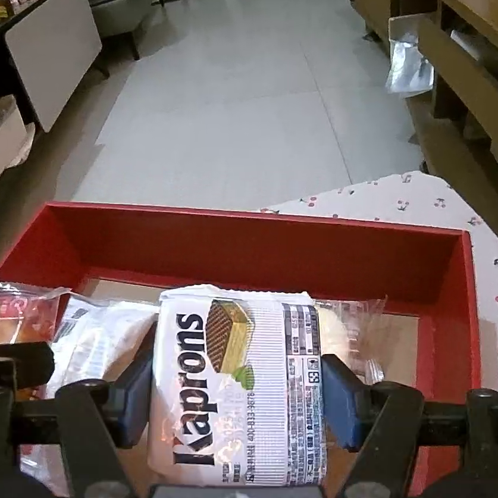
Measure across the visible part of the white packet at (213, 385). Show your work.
True size ≈ 4.9 cm
Opposite edges: (153, 385), (320, 385)
Size in pixels = 320 - 153 = 167 px
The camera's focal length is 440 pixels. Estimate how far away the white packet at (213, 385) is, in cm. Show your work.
Depth = focal length × true size / size in pixels = 440 × 4.9 / 167 = 12.9 cm
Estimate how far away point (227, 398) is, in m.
0.122
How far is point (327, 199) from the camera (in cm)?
36.4
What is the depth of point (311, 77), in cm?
117.6
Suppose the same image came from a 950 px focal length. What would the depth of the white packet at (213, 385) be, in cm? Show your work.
Depth = focal length × true size / size in pixels = 950 × 4.9 / 167 = 27.9 cm
